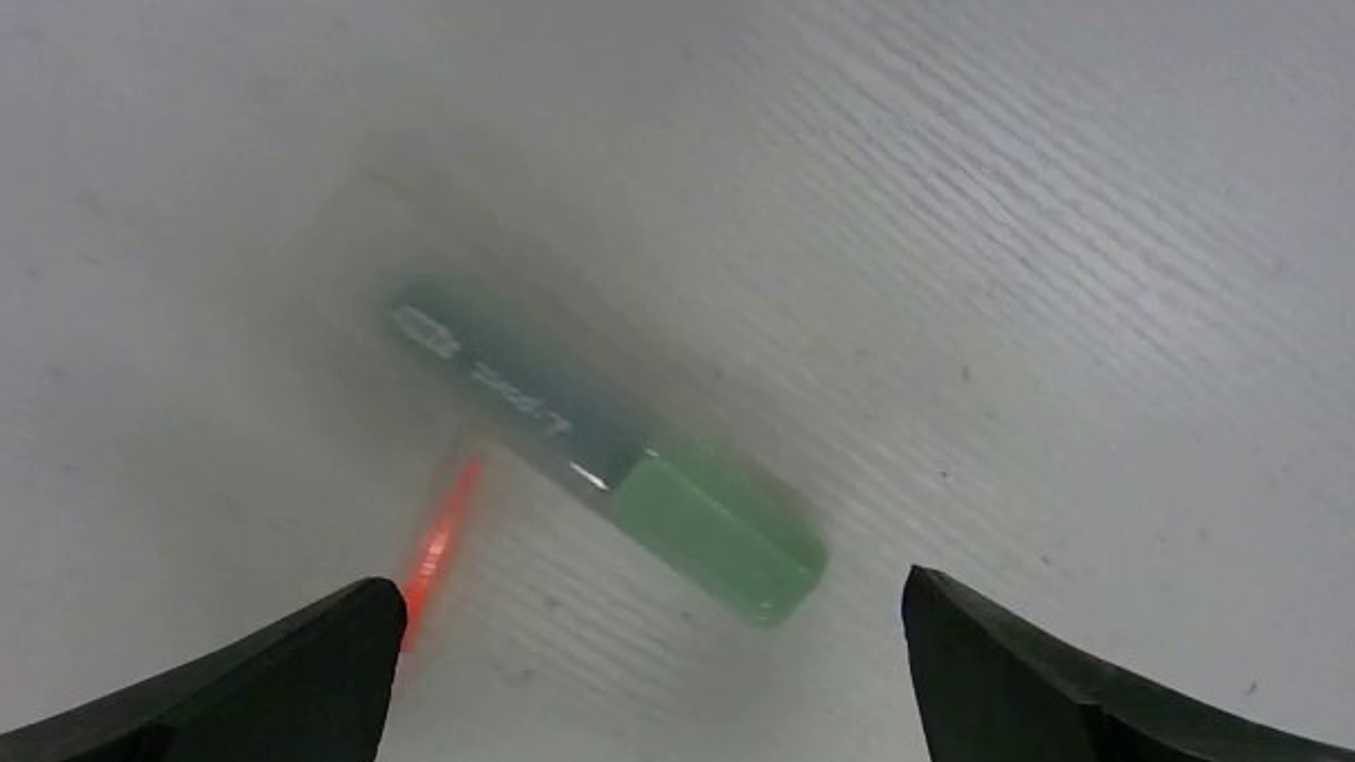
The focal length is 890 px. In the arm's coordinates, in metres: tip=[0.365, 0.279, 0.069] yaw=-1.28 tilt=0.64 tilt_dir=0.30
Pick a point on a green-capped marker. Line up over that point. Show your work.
Green-capped marker: at (689, 501)
Going straight down, the gripper lands at: (656, 540)
Gap right in the image ≈ 0.008 m
Gap up in the image ≈ 0.008 m
Image right, in the arm's axes = (cos(yaw), sin(yaw)) = (cos(-1.28), sin(-1.28)) = (0.287, -0.958)
Image up, in the arm's axes = (-sin(yaw), cos(yaw)) = (0.958, 0.287)
Move = gap right × image right + gap up × image up = 0.008 × (0.287, -0.958) + 0.008 × (0.958, 0.287) = (0.010, -0.005) m
Goal = tip + move = (0.365, 0.279) + (0.010, -0.005) = (0.375, 0.274) m
Distance to move = √(0.010² + (-0.005)²) = 0.011 m
Lined up already (within 0.02 m)? 0.011 < 0.02, so yes
